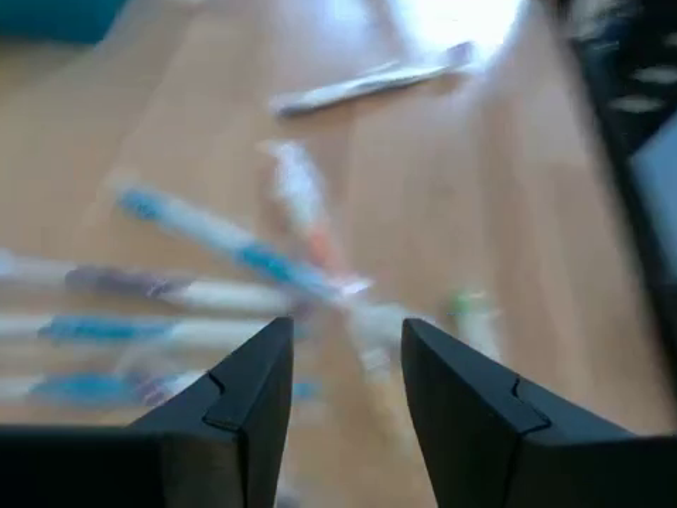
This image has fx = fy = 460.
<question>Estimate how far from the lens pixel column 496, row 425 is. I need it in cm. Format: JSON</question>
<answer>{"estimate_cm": 6.5}</answer>
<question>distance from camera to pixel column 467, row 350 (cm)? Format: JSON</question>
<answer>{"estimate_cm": 8.8}</answer>
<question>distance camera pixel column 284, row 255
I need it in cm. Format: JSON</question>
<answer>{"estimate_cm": 25.0}</answer>
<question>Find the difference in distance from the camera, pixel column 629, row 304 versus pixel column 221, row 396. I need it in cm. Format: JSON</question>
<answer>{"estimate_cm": 21.8}</answer>
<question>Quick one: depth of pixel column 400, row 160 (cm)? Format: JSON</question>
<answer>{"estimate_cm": 31.6}</answer>
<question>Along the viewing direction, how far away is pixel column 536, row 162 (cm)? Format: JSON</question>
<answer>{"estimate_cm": 34.3}</answer>
